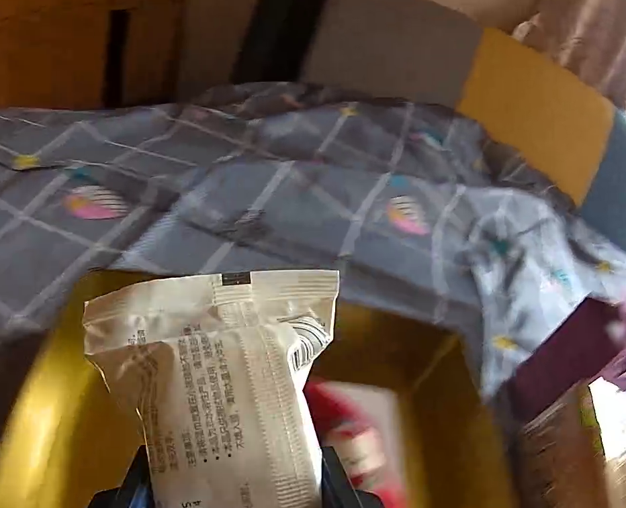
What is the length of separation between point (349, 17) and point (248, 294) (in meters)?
0.99

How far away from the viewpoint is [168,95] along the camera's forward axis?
1284 millimetres

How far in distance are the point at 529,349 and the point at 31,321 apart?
481 millimetres

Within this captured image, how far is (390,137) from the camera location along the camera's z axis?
0.69m

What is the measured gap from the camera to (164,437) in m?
0.10

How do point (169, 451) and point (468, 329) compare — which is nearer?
point (169, 451)

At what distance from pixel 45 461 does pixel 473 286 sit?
43.6 centimetres

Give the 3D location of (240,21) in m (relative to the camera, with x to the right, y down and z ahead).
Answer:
(-0.191, -0.780, 1.193)

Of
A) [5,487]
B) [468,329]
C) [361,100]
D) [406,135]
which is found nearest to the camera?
[5,487]

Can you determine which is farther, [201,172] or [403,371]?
[201,172]

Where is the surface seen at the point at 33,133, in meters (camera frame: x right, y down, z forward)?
(-0.388, -0.202, 0.487)

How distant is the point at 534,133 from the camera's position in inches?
34.30

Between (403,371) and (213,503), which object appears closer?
(213,503)

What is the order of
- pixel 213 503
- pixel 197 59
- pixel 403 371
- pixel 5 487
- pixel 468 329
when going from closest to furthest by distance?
pixel 213 503
pixel 5 487
pixel 403 371
pixel 468 329
pixel 197 59

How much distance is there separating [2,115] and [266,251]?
0.56 meters

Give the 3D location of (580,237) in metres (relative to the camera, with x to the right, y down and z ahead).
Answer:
(0.602, -0.072, 0.787)

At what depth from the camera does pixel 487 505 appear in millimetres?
209

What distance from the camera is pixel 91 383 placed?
230 mm

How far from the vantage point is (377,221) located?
0.50 m

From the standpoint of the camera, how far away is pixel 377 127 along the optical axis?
70.2 centimetres

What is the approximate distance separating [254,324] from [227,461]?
46 millimetres

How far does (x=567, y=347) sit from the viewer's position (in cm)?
30.5

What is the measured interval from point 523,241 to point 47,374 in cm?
63.1
